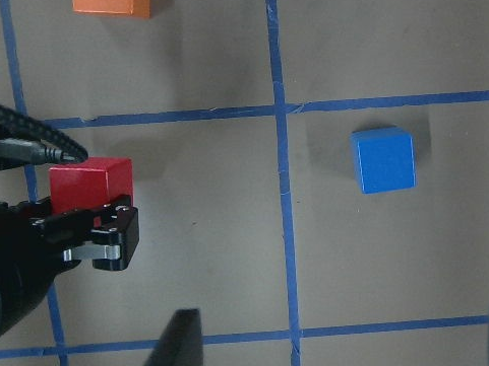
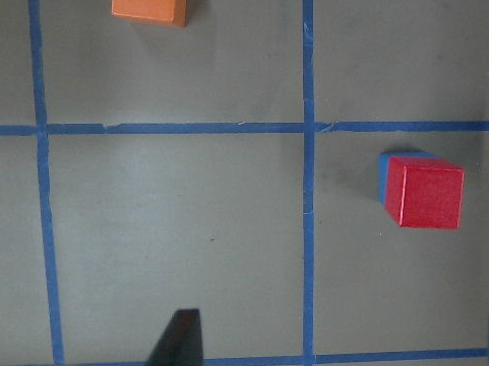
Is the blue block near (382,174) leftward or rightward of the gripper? Right, no doubt.
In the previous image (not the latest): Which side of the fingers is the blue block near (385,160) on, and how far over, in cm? Estimate: 5.5 cm right.
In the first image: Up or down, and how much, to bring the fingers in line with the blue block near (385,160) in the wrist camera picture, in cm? Estimate: 1.7 cm up.
